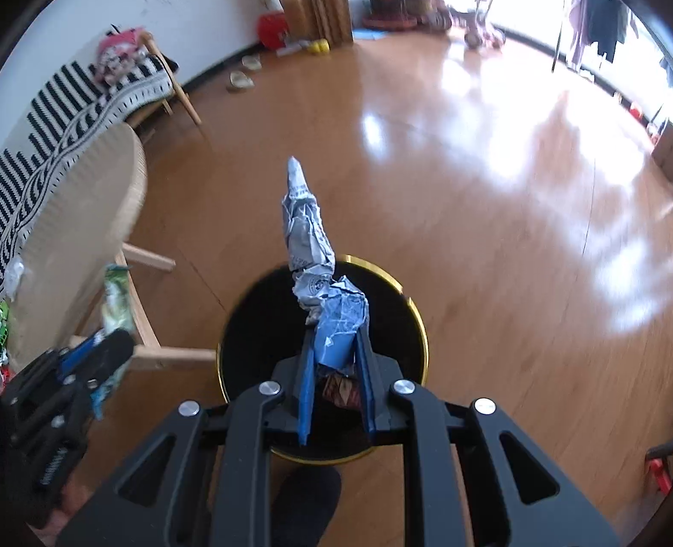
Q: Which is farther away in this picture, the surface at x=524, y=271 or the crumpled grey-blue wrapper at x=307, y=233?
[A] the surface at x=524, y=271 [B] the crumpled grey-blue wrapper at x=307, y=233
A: A
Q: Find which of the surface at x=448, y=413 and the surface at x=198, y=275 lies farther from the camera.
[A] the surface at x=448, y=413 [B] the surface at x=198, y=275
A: B
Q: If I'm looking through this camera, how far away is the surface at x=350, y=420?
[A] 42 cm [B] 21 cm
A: A
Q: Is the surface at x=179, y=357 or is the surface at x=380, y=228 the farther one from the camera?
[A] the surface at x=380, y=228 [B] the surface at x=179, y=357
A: A
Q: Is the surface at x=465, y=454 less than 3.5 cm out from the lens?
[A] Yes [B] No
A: B
